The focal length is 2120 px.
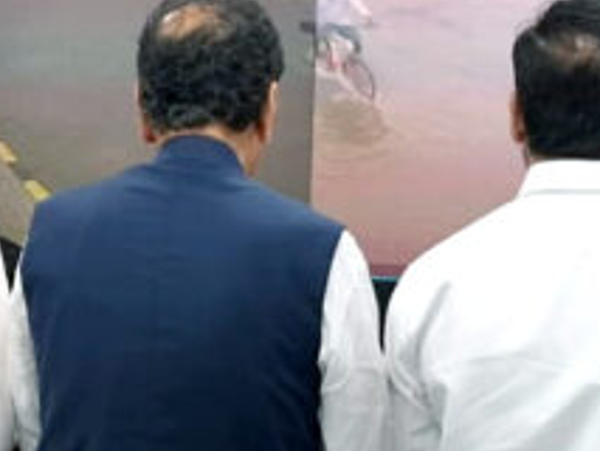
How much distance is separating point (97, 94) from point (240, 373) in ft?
6.87

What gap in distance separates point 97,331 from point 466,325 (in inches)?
17.5

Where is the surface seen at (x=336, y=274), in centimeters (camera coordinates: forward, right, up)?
(255, 4, -6)

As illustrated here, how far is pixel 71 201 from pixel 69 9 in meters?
1.94

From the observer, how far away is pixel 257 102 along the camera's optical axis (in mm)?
2685

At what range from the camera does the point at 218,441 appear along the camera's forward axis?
253 cm

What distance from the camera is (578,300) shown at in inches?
96.8

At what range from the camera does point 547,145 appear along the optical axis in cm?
258

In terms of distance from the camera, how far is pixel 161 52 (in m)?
2.67

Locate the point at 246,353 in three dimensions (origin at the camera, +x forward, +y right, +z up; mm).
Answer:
(2531, -64, -153)

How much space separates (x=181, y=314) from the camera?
2.54 metres

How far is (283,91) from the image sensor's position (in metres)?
4.41

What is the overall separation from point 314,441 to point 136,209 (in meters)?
0.36

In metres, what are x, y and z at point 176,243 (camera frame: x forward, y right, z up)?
(2.56, -0.15, -0.02)

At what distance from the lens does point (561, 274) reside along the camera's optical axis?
2.47 meters

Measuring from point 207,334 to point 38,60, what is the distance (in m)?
2.10

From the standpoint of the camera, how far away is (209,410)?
2.53 m

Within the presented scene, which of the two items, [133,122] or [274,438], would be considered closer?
[274,438]

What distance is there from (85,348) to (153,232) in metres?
0.16
